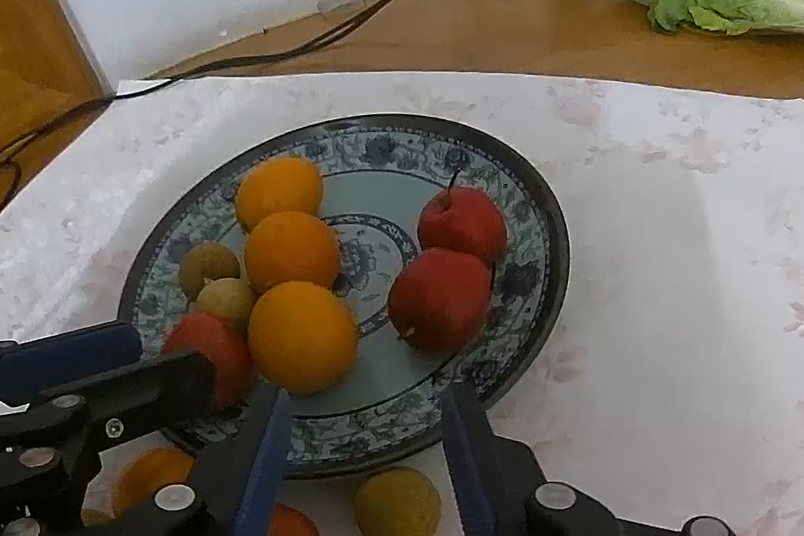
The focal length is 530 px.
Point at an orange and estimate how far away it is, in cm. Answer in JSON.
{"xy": [304, 335], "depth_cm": 15.5}
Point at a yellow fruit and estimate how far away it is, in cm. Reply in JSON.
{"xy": [280, 185], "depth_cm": 20.4}
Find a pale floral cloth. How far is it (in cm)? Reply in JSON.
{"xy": [777, 350], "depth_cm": 13.7}
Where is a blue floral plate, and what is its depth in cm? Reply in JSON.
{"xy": [384, 165], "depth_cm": 24.1}
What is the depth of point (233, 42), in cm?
44.9
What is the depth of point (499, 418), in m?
0.154
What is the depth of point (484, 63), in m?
0.316
